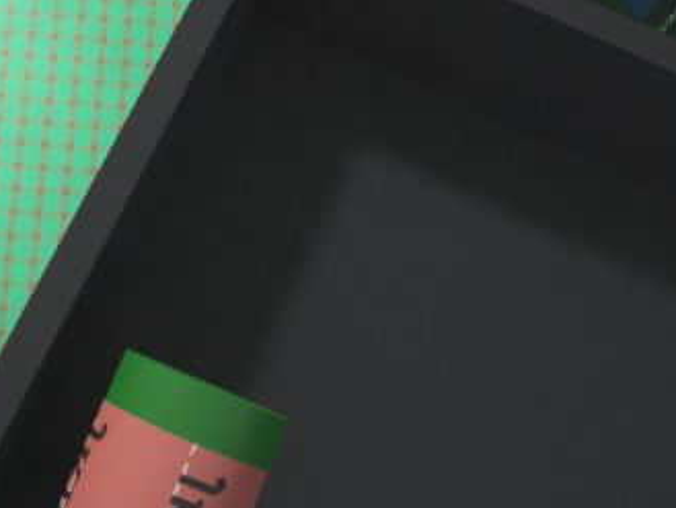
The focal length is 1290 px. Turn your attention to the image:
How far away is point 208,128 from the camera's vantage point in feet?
1.509

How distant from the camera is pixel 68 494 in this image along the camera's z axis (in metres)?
0.347

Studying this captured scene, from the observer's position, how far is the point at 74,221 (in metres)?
0.364

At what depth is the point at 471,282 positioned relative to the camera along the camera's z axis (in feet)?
1.514

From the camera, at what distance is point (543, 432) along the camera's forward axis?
44.9 centimetres

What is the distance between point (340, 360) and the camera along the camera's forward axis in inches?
17.42

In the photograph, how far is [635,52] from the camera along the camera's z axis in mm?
419

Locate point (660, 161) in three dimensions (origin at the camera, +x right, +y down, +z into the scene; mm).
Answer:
(111, -33, 468)

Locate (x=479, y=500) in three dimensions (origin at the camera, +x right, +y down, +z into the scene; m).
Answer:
(0.045, 0.080, 0.437)

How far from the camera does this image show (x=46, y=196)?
0.443m

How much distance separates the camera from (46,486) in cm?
40.8
